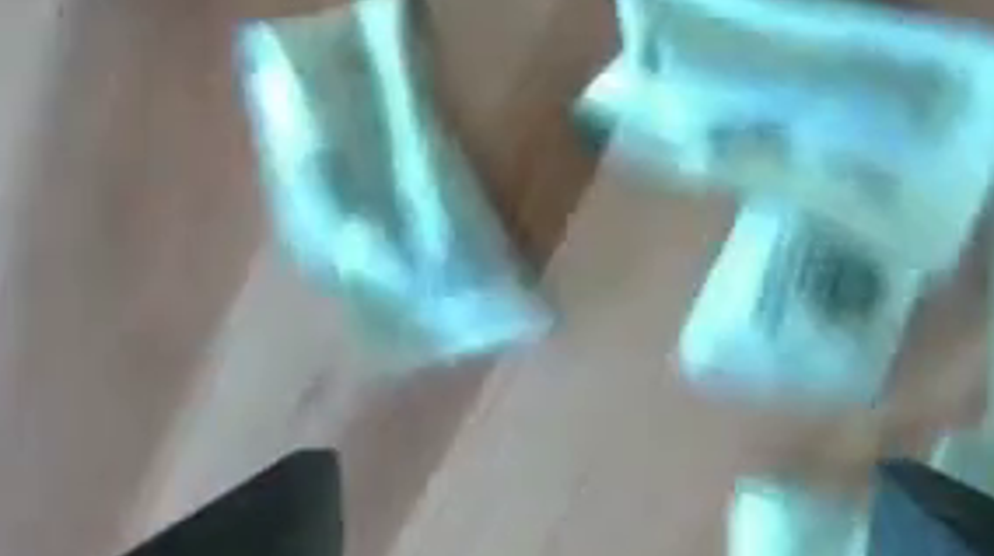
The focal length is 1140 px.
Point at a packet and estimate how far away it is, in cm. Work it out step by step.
Position in the image: (390, 229)
Edges: (301, 18), (450, 358)
Span in pixels = sqrt((450 - 301)**2 + (358 - 18)**2) = 371 px
Actual span ~ 6.0 cm
Distance from the camera = focal length * actual span / span in pixels = 1140 * 6.0 / 371 = 18.4 cm
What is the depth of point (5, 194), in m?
0.187
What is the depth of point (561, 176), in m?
0.183
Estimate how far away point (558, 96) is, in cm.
18.0
